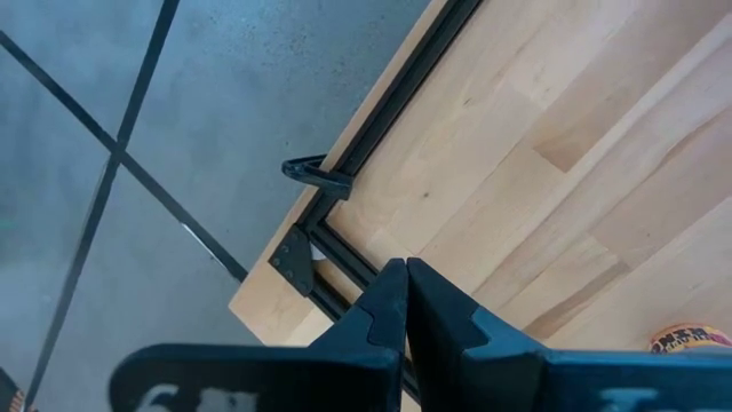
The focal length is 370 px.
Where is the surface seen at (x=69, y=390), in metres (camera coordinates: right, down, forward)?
(-1.934, 1.168, 2.361)

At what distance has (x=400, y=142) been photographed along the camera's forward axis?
14.18 inches

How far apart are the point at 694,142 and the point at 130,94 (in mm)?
1953

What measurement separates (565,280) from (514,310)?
55 millimetres

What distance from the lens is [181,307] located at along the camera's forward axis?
178.7cm

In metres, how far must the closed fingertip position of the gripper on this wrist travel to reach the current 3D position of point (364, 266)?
0.283

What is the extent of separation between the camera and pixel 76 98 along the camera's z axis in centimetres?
179.2

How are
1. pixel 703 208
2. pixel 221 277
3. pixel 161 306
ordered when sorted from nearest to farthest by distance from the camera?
pixel 703 208
pixel 221 277
pixel 161 306

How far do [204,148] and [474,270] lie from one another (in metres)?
1.454

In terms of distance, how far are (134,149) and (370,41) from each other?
1.233 meters

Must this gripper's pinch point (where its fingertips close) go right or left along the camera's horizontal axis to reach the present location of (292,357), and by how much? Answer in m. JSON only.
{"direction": "left", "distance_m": 0.017}

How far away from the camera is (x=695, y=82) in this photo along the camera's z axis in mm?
269

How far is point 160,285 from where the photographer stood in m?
1.816

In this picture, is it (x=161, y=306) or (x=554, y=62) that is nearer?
(x=554, y=62)

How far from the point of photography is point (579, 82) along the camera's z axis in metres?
0.296

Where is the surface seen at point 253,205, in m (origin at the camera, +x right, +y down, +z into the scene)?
(-0.468, -0.017, 1.496)

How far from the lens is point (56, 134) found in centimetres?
190.5

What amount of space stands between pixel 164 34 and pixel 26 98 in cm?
107.4

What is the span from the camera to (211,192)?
157.1 cm

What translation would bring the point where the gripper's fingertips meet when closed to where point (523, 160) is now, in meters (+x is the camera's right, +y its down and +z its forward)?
(0.125, -0.062, 0.213)

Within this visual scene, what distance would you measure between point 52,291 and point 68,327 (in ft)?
0.792

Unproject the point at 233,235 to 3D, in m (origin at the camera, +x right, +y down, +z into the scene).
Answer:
(-0.574, 0.108, 1.568)

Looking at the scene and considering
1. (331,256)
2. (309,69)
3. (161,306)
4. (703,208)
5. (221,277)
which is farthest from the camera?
(161,306)

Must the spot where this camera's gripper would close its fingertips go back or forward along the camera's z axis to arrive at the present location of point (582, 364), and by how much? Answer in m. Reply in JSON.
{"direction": "back", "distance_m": 0.075}

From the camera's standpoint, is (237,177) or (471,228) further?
(237,177)

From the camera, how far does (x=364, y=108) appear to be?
0.358 metres

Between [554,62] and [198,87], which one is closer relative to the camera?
[554,62]
